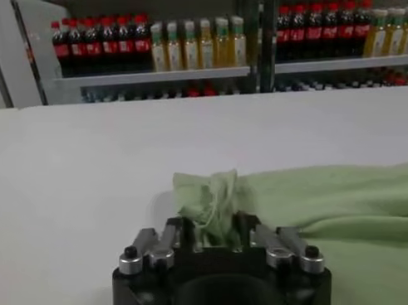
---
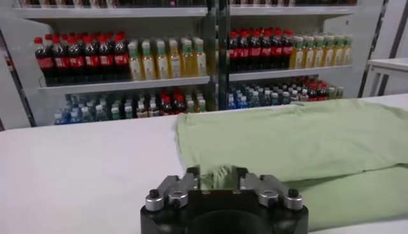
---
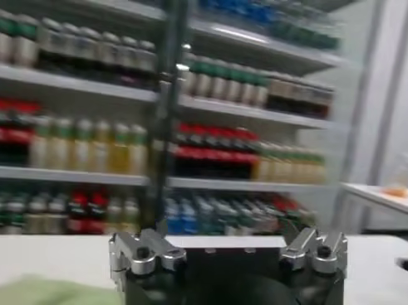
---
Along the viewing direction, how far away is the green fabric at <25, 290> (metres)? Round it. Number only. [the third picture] 0.3
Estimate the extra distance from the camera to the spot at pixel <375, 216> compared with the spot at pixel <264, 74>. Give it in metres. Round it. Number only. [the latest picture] 1.1
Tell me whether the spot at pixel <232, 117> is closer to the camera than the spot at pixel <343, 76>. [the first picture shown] yep
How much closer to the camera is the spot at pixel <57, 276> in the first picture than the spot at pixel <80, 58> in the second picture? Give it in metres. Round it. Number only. 0.9
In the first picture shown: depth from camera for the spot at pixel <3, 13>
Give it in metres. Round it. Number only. 1.6
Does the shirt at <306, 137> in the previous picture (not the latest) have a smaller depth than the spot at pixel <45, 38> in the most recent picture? yep
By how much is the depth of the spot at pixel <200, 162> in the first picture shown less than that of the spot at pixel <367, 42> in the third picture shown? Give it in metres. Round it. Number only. 1.0
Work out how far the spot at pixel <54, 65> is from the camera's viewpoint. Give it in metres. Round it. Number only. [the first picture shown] 1.2
